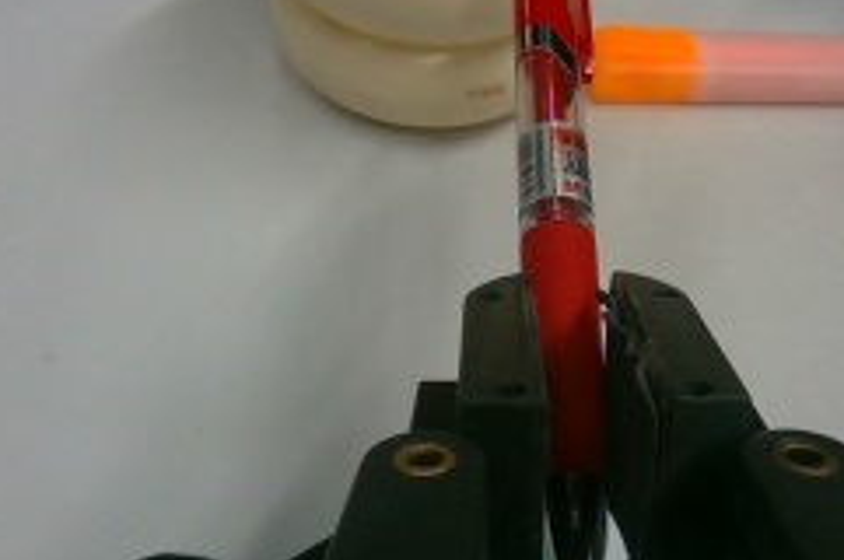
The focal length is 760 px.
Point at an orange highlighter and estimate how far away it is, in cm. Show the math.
Pixel: (660, 64)
Edge pixels: (745, 33), (745, 103)
Size in pixels = 103 − 33 = 70 px
Actual size ≈ 2.5 cm
Depth = focal length × actual size ÷ size in pixels = 760 × 2.5 ÷ 70 = 27.1 cm
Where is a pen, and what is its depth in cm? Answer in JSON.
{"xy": [551, 117], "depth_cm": 10.8}
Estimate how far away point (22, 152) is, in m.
0.228
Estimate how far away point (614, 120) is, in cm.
26.1
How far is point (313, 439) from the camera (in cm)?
18.9
